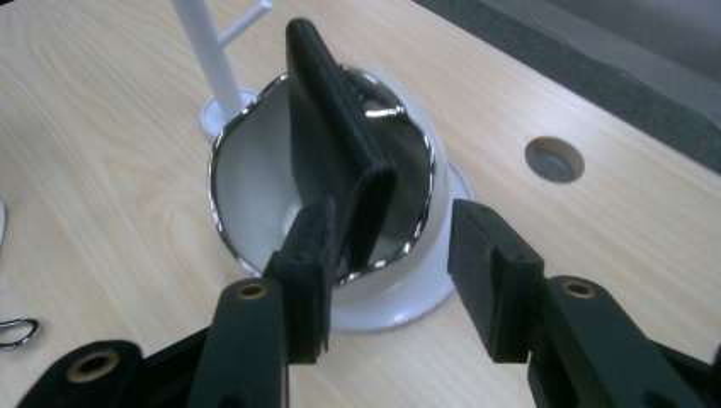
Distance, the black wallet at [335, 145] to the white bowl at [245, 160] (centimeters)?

11.5 cm

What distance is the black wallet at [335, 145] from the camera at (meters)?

0.125 m

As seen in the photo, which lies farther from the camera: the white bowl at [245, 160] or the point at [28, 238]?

the point at [28, 238]

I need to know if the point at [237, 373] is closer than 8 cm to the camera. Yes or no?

yes

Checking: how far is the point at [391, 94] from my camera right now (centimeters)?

18.2 cm

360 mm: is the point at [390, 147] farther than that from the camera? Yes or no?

no

